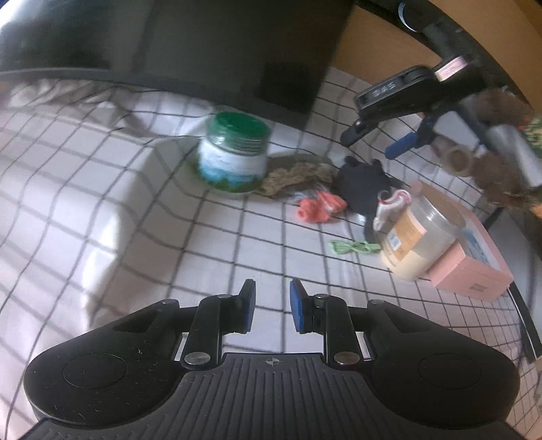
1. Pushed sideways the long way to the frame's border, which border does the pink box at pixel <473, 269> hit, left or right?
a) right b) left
b
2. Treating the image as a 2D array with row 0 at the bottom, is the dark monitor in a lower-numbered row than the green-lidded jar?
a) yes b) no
b
